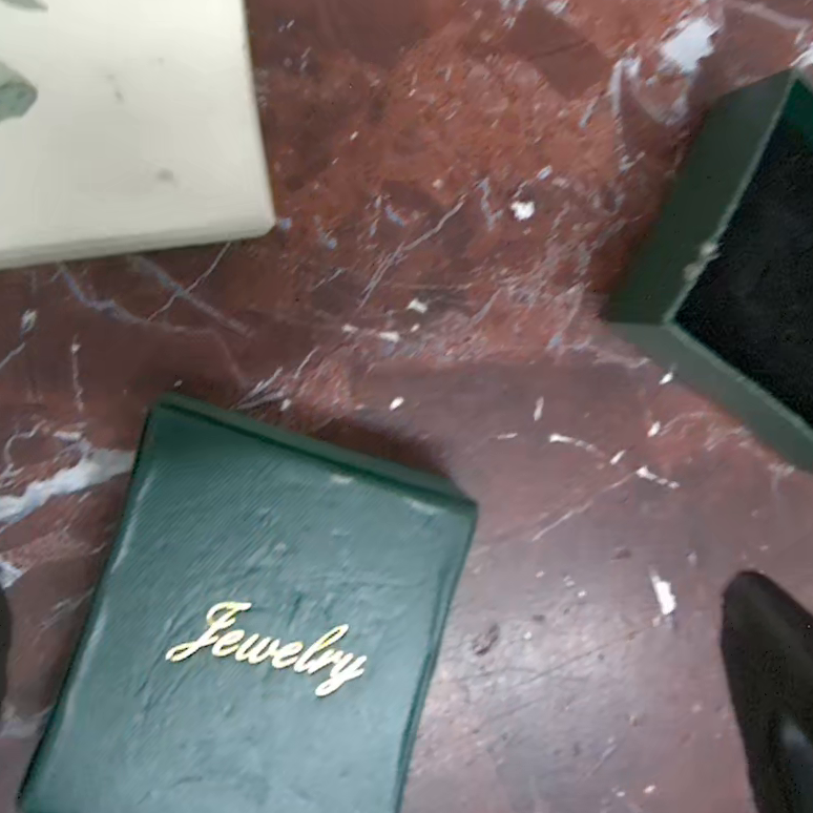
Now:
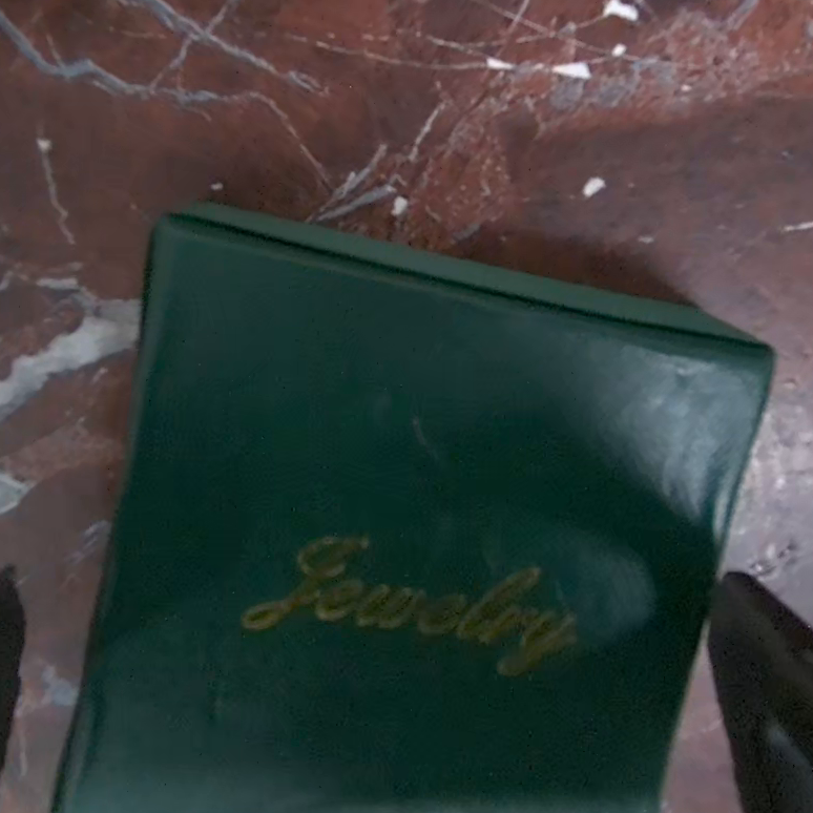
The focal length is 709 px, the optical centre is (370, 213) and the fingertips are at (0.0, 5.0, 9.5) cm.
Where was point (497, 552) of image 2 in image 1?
[323, 616]
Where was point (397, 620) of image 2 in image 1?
[261, 657]
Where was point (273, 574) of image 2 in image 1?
[191, 625]
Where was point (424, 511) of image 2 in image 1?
[283, 589]
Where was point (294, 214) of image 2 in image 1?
[223, 404]
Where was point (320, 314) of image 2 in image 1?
[238, 468]
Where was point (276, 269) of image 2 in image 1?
[216, 439]
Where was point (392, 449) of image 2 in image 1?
[269, 550]
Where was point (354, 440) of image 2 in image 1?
[248, 543]
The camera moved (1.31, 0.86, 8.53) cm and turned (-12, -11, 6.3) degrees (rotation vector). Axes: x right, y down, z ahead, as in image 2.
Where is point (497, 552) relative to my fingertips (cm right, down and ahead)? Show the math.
Same point in image 1: (323, 616)
Lens distortion: small, but non-square pixels can throw off triangulation
Estimated depth ~ 9.2 cm
Right of the camera ~ 1.6 cm
Down from the camera ~ 4.1 cm
From the fingertips = (right, down, depth) - fingertips = (1.6, 4.1, 9.2) - (0.0, 5.0, 9.5) = (1.6, -0.9, -0.3) cm
Would the fingertips close on that exact spot? yes
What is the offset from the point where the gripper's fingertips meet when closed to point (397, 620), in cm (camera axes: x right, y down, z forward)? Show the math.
Same point in image 1: (261, 657)
Lens distortion: small, but non-square pixels can throw off triangulation
Estimated depth ~ 9.2 cm
Right of the camera ~ 0.4 cm
Down from the camera ~ 5.0 cm
From the fingertips = (right, down, depth) - fingertips = (0.4, 5.0, 9.2) - (0.0, 5.0, 9.5) = (0.4, 0.0, -0.3) cm
Would the fingertips close on that exact spot? yes
